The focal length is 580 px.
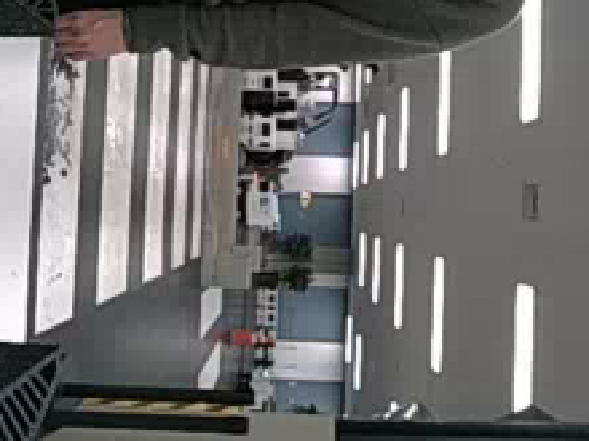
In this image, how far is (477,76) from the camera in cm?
538.6

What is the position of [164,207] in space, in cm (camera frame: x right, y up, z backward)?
(-102.6, 11.1, -454.9)

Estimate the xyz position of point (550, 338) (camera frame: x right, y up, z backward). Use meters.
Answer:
(1.610, -0.739, -3.767)

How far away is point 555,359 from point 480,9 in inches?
134.18

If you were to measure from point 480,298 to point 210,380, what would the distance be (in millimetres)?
3937

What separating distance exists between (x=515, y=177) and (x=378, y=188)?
4.358m

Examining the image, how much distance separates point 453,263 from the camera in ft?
19.733

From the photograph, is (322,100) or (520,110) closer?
(520,110)

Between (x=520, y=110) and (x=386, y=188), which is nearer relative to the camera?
(x=520, y=110)

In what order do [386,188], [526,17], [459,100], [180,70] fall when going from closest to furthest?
[526,17]
[180,70]
[459,100]
[386,188]

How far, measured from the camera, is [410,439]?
156.8 centimetres

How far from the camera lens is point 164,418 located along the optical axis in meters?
2.196

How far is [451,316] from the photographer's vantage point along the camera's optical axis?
602.9 cm

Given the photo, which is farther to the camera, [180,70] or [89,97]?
[180,70]

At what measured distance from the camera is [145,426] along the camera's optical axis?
220.7 cm

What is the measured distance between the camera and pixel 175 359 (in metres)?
5.313

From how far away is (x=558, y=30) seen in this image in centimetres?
374.6

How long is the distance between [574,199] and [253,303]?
7273mm

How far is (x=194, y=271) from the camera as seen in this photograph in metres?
6.045

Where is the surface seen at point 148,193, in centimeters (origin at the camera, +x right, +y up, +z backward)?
(-102.1, 19.1, -402.1)

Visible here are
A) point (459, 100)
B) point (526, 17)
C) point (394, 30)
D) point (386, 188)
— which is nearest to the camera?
point (394, 30)

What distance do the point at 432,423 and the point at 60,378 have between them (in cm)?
178.2

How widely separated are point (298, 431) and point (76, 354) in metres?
1.136
